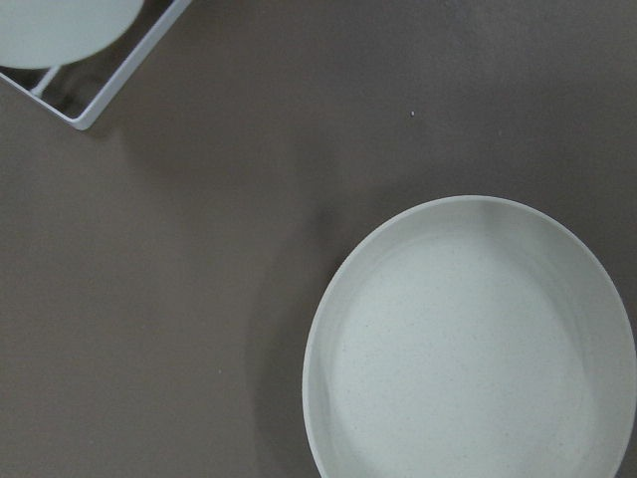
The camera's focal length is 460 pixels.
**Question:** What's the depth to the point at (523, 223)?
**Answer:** 278 mm.

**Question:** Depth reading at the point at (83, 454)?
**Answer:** 237 mm.

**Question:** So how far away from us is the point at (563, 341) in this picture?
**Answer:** 294 mm.

